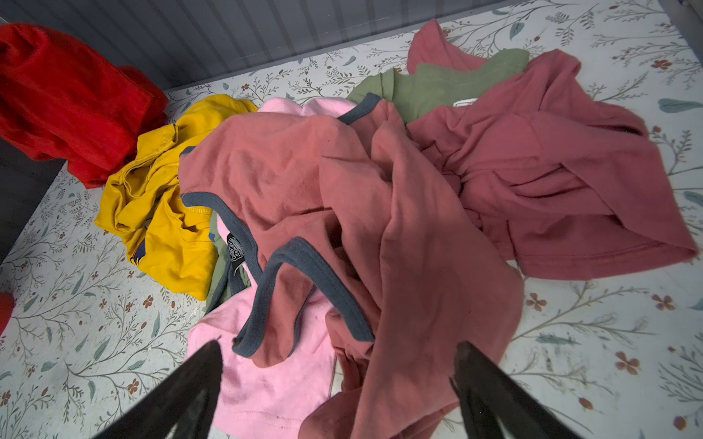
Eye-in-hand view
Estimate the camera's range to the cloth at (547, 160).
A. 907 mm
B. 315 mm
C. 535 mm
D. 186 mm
D. 186 mm
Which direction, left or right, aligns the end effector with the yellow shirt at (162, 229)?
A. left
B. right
A. left
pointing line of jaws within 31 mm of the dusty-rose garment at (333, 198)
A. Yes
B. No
A. Yes
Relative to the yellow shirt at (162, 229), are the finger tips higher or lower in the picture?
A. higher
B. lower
B. lower
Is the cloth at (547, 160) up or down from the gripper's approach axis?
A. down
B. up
B. up
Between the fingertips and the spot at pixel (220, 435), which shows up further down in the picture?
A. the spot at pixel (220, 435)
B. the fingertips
A. the spot at pixel (220, 435)
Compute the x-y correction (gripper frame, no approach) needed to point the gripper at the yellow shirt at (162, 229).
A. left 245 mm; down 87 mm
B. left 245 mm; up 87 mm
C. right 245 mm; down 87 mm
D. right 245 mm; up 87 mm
A. left 245 mm; down 87 mm
